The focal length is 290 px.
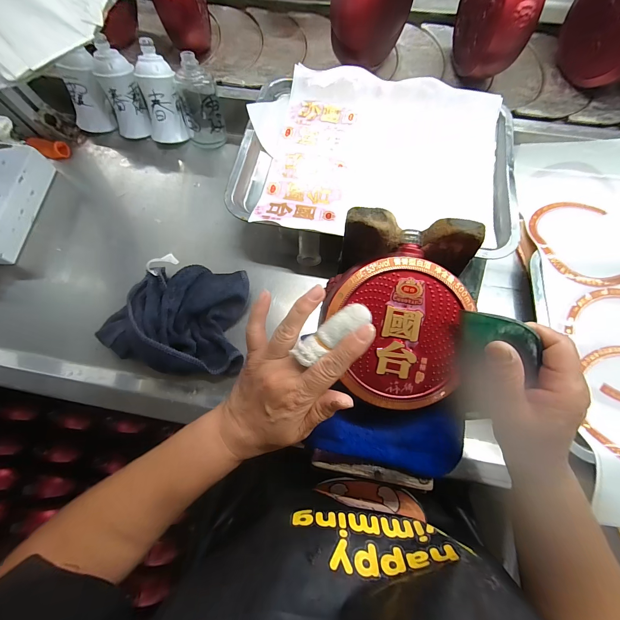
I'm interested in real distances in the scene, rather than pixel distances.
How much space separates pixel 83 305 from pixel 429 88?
0.656 m

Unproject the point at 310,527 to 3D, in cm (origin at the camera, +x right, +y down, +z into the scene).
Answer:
(0.0, 17.6, 23.6)

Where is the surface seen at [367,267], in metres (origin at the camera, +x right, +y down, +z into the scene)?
(0.049, -0.036, 0.250)

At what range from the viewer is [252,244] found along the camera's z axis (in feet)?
1.362

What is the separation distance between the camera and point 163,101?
17.29 inches

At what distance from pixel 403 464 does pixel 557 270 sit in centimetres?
31.6

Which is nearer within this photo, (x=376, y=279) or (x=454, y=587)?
(x=454, y=587)

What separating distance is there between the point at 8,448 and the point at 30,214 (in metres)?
0.737

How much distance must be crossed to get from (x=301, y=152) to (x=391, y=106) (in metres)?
0.147

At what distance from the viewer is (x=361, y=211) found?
10.43 inches

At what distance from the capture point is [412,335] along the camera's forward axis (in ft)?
0.808

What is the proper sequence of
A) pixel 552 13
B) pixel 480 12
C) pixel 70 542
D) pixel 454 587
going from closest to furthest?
1. pixel 454 587
2. pixel 70 542
3. pixel 480 12
4. pixel 552 13

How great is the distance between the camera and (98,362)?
530 millimetres

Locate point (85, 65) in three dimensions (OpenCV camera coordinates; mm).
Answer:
(-335, -365, 434)

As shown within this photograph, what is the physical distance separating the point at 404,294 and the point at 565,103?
0.470 m

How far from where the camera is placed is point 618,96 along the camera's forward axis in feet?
1.469

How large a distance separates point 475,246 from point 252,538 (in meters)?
0.315

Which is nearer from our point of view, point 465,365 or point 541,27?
point 465,365

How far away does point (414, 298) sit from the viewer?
9.67 inches

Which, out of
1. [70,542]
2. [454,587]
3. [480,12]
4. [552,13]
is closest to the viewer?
[454,587]

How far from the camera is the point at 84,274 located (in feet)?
1.707

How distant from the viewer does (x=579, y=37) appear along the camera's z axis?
0.419 metres

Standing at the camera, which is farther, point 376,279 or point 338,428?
point 338,428
